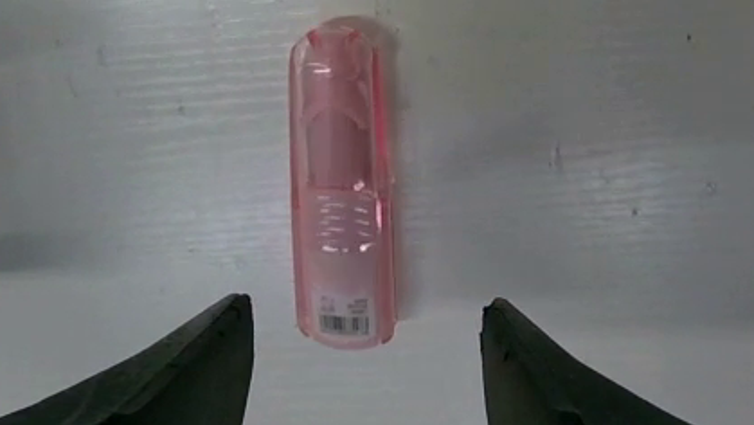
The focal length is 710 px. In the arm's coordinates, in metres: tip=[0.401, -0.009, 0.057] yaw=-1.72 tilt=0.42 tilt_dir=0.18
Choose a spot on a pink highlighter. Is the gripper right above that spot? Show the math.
Pink highlighter: pixel (342, 159)
Where the gripper would land: (387, 243)
Offset right in the picture ≈ -0.010 m
Offset up in the picture ≈ 0.022 m
Picture right, in the arm's axes = (cos(yaw), sin(yaw)) = (cos(-1.72), sin(-1.72)) = (-0.149, -0.989)
Picture up, in the arm's axes = (-sin(yaw), cos(yaw)) = (0.989, -0.149)
Move = offset right × picture right + offset up × picture up = -0.010 × (-0.149, -0.989) + 0.022 × (0.989, -0.149) = (0.023, 0.007) m
Goal = tip + move = (0.401, -0.009) + (0.023, 0.007) = (0.424, -0.002) m
Distance to move = √(0.023² + 0.007²) = 0.024 m
Lined up (within 0.02 m)? 0.024 ≥ 0.02, so no
